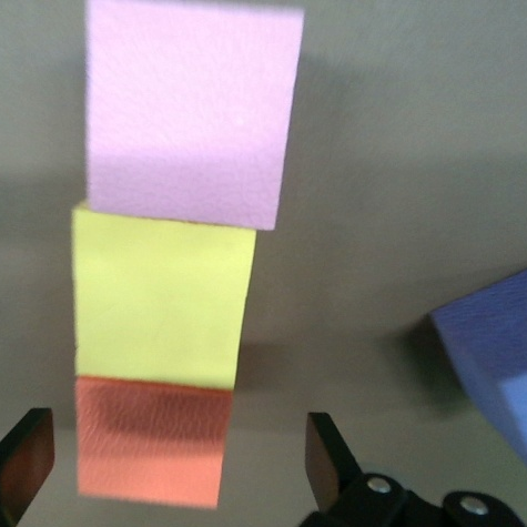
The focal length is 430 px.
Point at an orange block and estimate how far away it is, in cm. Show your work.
Position in the image: (151, 441)
Opposite edges: (78, 435), (224, 448)
Size in pixels = √((224 - 78)² + (448 - 435)²) = 147 px
Real size ≈ 5.8 cm
Distance from the camera = focal length · real size / size in pixels = 430 · 5.8 / 147 = 17.0 cm
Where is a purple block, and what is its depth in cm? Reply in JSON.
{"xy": [506, 365], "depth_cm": 16.2}
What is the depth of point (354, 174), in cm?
18.5
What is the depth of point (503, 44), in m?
0.165
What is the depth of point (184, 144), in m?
0.123
